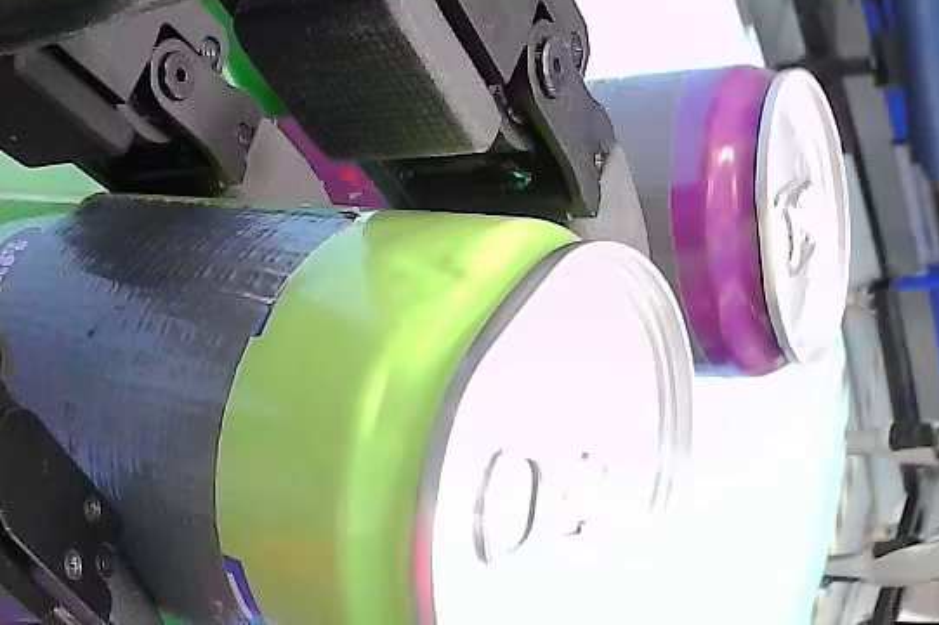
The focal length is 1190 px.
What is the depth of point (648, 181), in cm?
19.3
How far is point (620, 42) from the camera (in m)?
0.477
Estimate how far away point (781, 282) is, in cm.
18.9
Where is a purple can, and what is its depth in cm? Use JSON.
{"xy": [735, 148], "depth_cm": 18.8}
